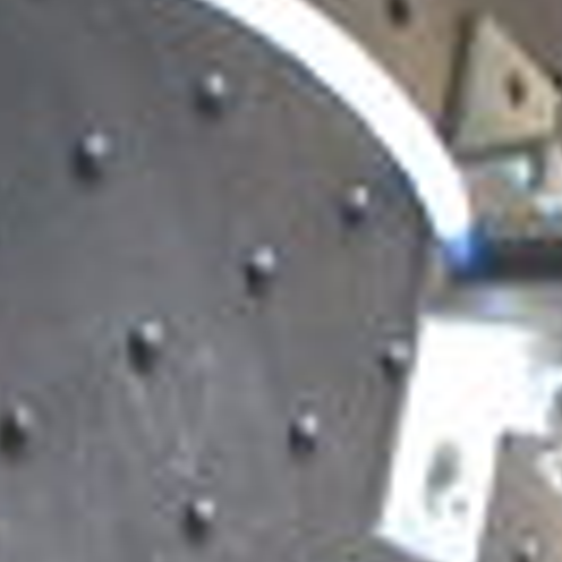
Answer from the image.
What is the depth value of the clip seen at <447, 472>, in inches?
7.1 in

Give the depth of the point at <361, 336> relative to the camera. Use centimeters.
17.3 cm

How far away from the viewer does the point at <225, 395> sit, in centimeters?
15.4 cm

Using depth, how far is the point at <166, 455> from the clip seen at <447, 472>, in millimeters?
64 mm

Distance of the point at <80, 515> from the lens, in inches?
5.4 in

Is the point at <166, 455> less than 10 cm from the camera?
No

